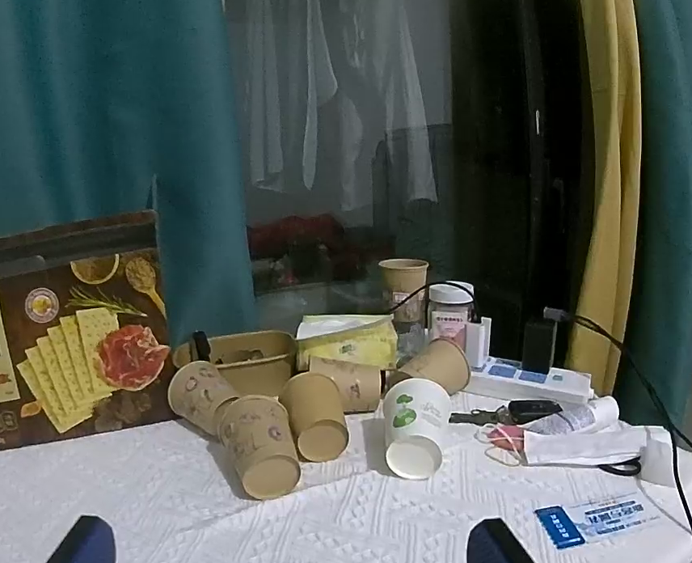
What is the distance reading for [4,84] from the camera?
1.686 feet

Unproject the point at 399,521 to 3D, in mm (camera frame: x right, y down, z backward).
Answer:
(50, 202, -387)

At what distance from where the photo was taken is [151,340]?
55.9 cm

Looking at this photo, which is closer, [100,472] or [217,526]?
[217,526]

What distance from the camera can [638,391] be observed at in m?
0.973

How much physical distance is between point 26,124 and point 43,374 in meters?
0.342

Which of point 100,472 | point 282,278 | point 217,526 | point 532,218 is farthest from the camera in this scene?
point 282,278

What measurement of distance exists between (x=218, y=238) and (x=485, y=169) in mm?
866

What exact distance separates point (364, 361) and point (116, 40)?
0.549 m

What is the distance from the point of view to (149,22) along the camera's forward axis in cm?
55.8

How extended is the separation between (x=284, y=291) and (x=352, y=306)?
0.207m

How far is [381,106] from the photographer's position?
1467 mm

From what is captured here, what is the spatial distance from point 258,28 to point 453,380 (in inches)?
41.03

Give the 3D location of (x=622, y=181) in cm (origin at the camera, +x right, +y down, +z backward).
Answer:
(58.5, -23.8, -92.6)

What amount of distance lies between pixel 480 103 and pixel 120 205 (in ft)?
3.264

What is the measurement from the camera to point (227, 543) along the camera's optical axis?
1.177ft

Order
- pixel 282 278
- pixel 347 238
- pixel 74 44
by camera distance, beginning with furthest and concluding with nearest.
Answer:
1. pixel 347 238
2. pixel 282 278
3. pixel 74 44

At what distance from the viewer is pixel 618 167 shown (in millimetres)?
905

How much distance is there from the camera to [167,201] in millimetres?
641

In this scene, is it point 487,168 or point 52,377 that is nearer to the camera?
point 52,377

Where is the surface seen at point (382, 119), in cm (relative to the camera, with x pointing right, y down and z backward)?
(12.0, -50.4, -147.6)

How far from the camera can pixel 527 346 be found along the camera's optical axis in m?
0.627

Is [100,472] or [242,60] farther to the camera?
[242,60]
